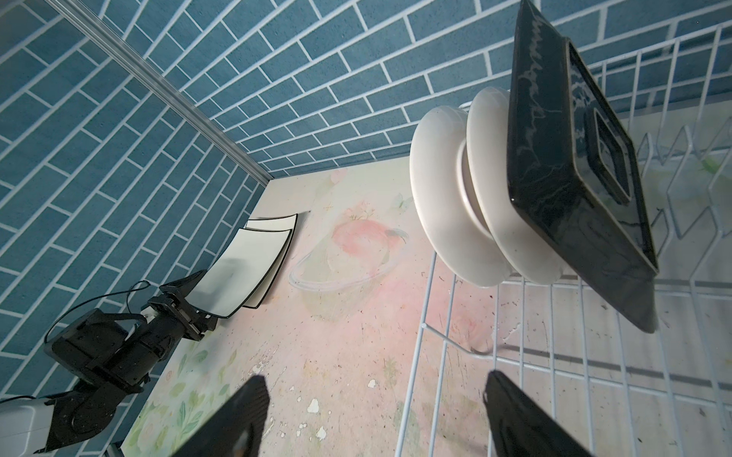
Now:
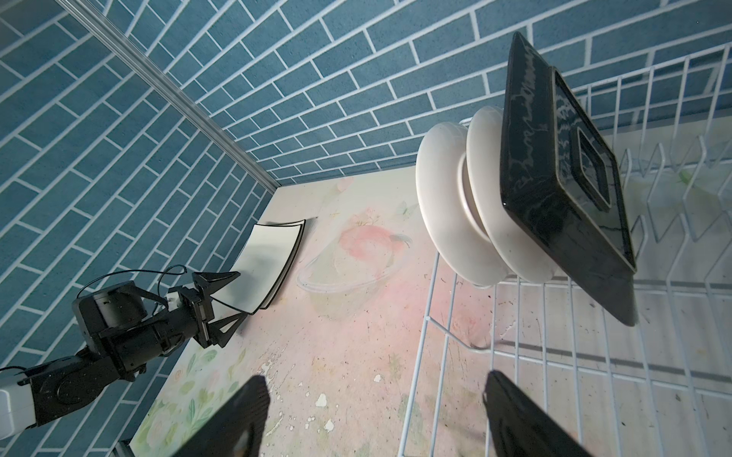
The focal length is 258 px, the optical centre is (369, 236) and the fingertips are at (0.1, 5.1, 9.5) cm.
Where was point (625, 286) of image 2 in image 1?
[642, 288]
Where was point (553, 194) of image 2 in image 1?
[568, 184]
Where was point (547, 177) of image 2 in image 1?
[562, 166]
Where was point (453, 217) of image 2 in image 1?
[451, 212]
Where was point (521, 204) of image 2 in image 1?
[531, 196]
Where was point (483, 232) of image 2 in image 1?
[485, 229]
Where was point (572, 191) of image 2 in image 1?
[590, 182]
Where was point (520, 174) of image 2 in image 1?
[530, 162]
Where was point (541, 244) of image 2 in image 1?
[551, 241]
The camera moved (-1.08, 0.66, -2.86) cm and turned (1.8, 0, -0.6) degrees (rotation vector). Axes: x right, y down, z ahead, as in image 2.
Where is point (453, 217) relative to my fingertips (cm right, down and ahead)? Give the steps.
Same point in image 1: (451, 212)
Lens distortion: small
With the camera's turn undone = (451, 212) rotated by (-1.8, 0, 0.6) degrees = (451, 221)
Shift in y = 221 - 217 = 4 px, too small to triangulate
Depth by eye ≈ 27.8 cm
Right of the camera ≈ 9.1 cm
Down from the camera ≈ -1.9 cm
From the fingertips = (right, down, depth) - fingertips = (9.1, -1.9, 27.8) - (0.1, 5.1, 9.5) = (9.0, -7.0, 18.3) cm
Between the fingers? no
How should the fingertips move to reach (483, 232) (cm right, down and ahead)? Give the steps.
Same point in image 1: (485, 229)
Lens distortion: small
With the camera's turn undone = (485, 229) rotated by (-1.8, 0, 0.6) degrees = (485, 238)
Shift in y = 238 - 232 = 6 px, too small to triangulate
Depth by eye ≈ 28.5 cm
Right of the camera = (x - centre x) × depth / focal length = (483 - 369) × 28.5 / 258 = 12.6 cm
Down from the camera = (y - centre y) × depth / focal length = (232 - 236) × 28.5 / 258 = -0.4 cm
From the fingertips = (right, down, depth) - fingertips = (12.6, -0.4, 28.5) - (0.1, 5.1, 9.5) = (12.5, -5.5, 19.0) cm
Between the fingers? no
